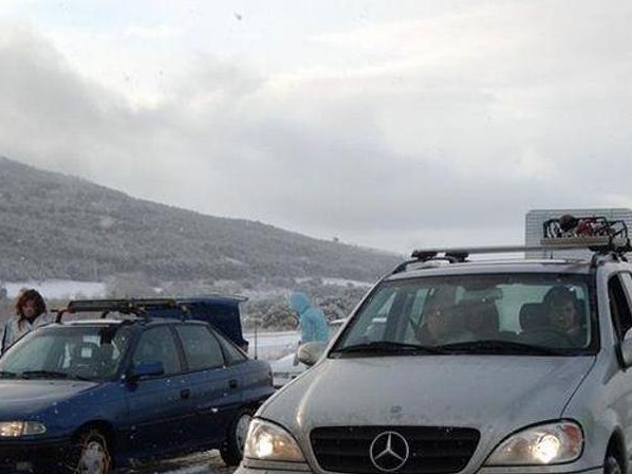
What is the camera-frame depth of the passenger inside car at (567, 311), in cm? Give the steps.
Edge pixels: (560, 285), (570, 343)
Actual size across the line of sight ≈ 35.0 cm
Size in the image = √((570 - 560)² + (343 - 285)²) = 59 px
Focal length ≈ 1040 px
Distance from the camera = focal length · actual size / size in the image = 1040 · 35.0 / 59 = 616.9 cm
